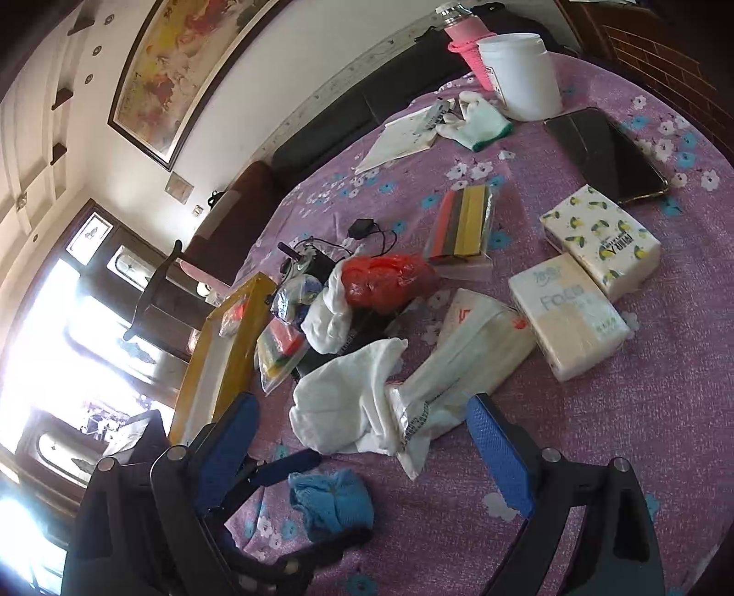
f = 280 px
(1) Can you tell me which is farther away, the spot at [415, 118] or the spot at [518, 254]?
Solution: the spot at [415, 118]
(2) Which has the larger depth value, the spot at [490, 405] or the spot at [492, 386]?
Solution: the spot at [492, 386]
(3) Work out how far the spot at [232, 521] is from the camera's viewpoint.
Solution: 9.0 inches
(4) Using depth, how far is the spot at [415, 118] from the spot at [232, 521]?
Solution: 27.9 inches
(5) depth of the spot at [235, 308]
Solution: 18.8 inches
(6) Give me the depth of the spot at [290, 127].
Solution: 60.8 inches
